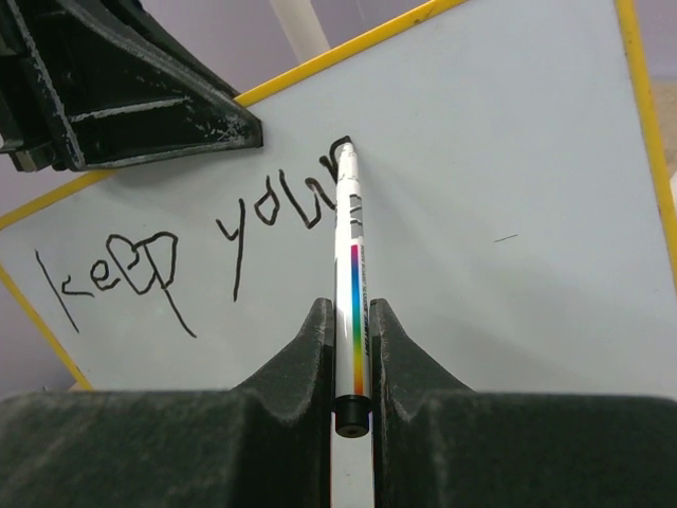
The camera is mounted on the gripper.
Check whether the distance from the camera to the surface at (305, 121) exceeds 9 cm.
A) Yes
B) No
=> A
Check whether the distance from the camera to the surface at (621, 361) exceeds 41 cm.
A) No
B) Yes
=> A
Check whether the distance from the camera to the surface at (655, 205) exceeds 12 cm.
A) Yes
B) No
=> A
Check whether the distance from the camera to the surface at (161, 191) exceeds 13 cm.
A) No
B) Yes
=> B
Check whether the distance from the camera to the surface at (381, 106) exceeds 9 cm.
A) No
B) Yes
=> B
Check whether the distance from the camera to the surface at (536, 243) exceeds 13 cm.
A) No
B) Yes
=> B
